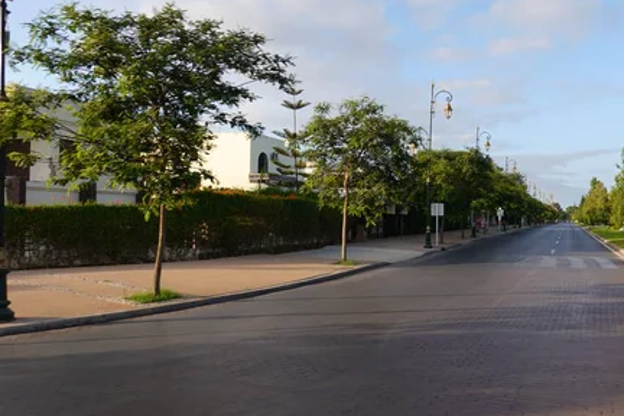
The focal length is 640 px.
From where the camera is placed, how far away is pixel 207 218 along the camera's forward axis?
971 inches

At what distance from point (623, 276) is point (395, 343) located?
46.7ft

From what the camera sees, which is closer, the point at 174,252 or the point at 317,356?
the point at 317,356

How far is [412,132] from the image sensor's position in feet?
78.4

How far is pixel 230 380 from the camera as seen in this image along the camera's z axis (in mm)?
6919

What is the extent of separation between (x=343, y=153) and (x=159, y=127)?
12.0m

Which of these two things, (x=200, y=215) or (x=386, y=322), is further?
(x=200, y=215)

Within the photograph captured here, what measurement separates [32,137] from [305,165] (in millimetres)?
14458

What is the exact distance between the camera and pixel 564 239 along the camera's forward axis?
5410 centimetres

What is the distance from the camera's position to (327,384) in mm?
6700

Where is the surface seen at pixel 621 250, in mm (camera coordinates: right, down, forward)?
(17480, 2405, 35123)

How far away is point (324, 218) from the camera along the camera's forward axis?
35.2m

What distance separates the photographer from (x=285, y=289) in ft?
53.7

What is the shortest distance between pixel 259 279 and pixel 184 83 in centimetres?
686

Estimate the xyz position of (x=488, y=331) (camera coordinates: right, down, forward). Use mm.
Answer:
(2787, 1944, 9900)

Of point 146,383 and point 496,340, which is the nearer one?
point 146,383

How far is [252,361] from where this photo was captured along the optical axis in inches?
309

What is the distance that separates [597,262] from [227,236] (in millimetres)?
15610

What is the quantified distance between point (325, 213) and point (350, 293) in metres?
20.0

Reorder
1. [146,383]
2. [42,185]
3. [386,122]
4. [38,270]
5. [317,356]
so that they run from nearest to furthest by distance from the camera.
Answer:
[146,383] < [317,356] < [38,270] < [386,122] < [42,185]

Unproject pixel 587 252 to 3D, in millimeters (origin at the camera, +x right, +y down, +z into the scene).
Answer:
(15148, 2426, 34354)

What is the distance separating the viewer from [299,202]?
3142cm

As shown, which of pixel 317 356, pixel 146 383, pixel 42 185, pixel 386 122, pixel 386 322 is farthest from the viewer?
pixel 42 185
